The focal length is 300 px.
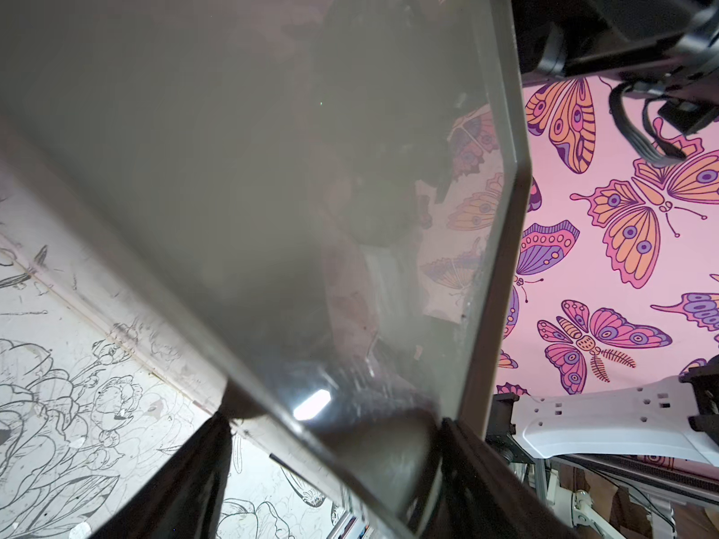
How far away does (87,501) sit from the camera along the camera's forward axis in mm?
181

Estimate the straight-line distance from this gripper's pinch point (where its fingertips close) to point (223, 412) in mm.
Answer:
36

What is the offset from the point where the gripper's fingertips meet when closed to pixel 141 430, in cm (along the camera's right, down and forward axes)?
(-14.7, 5.8, 10.9)

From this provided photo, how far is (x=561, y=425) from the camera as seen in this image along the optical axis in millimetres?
404

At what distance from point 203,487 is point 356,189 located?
7.7 cm

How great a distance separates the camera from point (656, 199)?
56.6 cm

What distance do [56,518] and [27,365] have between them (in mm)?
89

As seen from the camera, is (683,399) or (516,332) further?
(516,332)

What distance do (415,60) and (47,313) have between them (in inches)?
9.21

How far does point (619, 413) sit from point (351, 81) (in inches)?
17.88

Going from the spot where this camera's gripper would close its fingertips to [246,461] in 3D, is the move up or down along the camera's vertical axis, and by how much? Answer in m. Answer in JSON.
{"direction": "down", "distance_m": 0.112}

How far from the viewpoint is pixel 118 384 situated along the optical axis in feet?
0.639

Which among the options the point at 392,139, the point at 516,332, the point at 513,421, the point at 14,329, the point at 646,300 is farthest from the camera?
the point at 516,332

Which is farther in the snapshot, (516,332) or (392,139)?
(516,332)

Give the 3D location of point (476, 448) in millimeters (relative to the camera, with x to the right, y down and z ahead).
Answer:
(32, 46, 86)

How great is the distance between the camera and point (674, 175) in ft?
1.793

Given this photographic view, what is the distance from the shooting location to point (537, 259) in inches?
27.45

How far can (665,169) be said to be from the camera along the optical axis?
550 mm

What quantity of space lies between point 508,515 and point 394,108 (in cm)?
9.8

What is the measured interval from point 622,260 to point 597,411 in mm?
364

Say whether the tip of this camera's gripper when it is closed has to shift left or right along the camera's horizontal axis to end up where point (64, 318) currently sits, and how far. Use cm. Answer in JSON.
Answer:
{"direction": "left", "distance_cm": 17.5}

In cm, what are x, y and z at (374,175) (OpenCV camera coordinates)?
(0.3, -2.3, 8.1)

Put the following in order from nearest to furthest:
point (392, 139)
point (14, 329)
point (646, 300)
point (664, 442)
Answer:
point (392, 139), point (14, 329), point (664, 442), point (646, 300)

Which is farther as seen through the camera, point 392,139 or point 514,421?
point 514,421

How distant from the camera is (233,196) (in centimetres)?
5.3

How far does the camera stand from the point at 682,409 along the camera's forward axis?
32.4 centimetres

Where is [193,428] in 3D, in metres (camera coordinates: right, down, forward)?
(-0.132, 0.118, 0.232)
